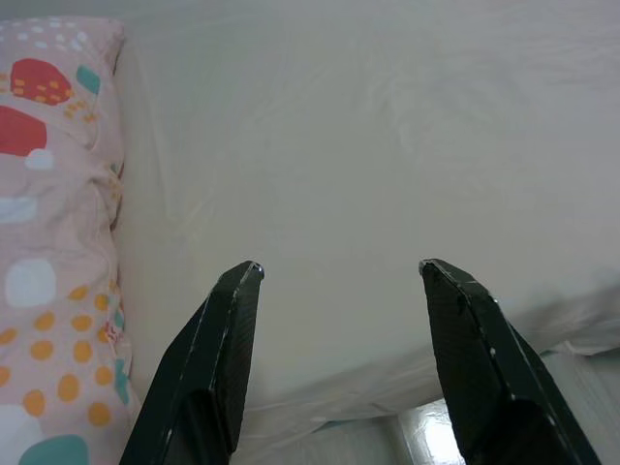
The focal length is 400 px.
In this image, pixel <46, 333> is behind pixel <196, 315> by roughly 192 mm.
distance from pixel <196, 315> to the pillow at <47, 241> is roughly 295 mm
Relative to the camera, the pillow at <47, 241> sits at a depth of 310 mm.
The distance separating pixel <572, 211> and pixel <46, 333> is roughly 447 mm.
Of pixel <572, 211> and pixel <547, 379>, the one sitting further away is pixel <572, 211>.
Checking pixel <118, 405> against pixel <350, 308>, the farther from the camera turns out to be pixel <350, 308>.
